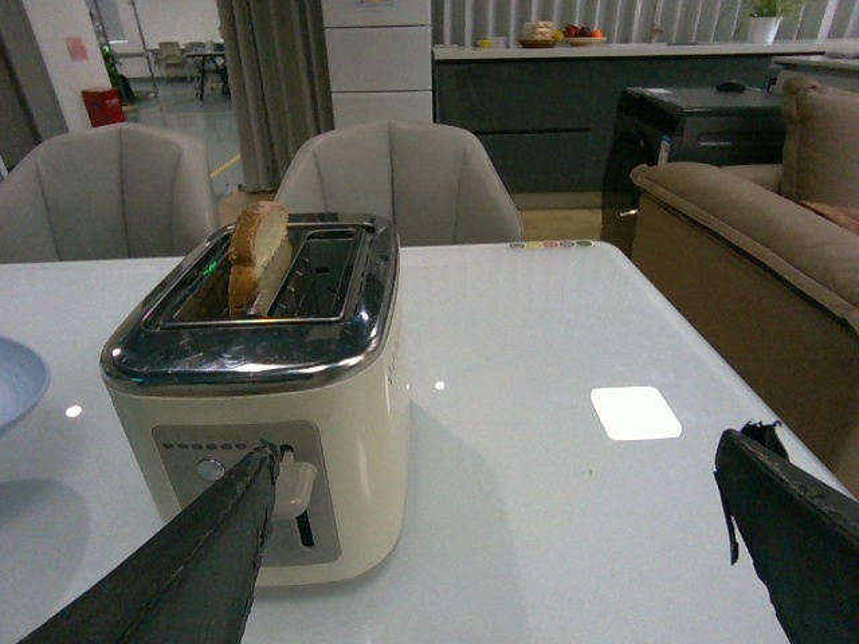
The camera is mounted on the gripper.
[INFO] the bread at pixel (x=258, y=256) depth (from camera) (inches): 13.3
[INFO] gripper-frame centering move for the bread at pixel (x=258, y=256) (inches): left by 4.7, down by 2.4
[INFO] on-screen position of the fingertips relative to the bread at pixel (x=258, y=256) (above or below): below
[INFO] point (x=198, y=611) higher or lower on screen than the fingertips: lower
